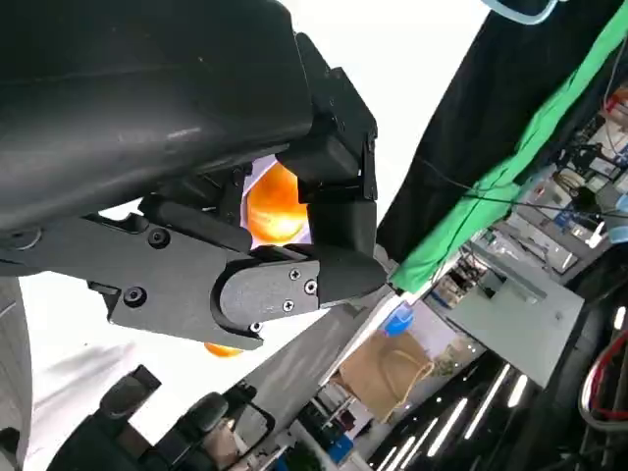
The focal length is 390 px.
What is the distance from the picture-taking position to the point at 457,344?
20.358ft

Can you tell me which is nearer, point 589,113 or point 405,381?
point 589,113

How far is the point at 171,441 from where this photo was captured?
0.301 metres

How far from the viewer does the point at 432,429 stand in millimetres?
5271

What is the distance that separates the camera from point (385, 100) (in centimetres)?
42.6

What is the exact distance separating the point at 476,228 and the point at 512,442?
3826 mm

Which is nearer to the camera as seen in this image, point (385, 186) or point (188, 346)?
point (188, 346)

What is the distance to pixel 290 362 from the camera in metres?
4.205

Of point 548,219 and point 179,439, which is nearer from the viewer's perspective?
point 179,439

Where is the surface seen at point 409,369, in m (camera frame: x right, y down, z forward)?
(0.318, 0.468, 1.356)

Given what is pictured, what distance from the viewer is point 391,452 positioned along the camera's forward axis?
5.470 metres

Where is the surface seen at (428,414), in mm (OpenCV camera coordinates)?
(1590, 2603, 5607)

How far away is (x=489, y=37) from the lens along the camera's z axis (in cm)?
65.3

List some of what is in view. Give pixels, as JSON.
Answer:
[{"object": "bun", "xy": [276, 205]}]

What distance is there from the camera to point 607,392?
137.87 inches

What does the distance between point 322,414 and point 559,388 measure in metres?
3.321

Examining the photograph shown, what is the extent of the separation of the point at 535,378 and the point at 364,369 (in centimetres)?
54.7

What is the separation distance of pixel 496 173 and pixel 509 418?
4.337m
